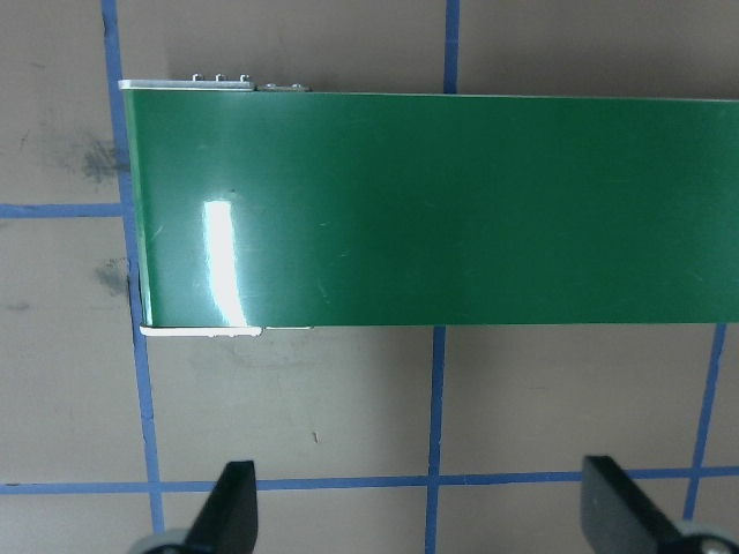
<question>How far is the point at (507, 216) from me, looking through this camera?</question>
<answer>13.9 inches</answer>
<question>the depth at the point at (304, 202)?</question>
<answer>13.5 inches</answer>
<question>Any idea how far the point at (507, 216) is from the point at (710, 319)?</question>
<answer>6.5 inches</answer>
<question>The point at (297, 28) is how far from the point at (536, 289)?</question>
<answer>9.8 inches</answer>
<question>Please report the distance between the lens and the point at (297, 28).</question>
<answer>15.0 inches</answer>
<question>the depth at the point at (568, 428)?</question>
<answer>18.3 inches</answer>
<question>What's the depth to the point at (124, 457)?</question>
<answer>17.6 inches</answer>
